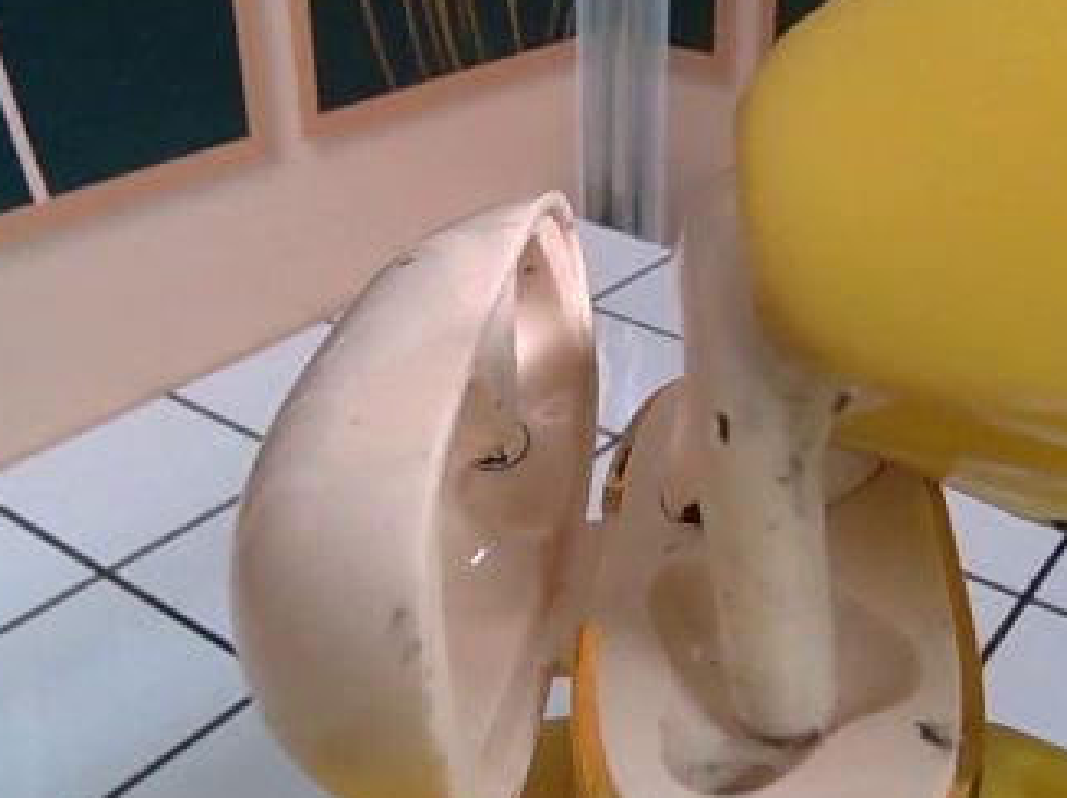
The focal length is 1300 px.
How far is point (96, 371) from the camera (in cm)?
58.7
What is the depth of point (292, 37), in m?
0.63
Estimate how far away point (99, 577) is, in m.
0.50
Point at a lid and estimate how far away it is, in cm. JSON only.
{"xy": [414, 524], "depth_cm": 6.6}
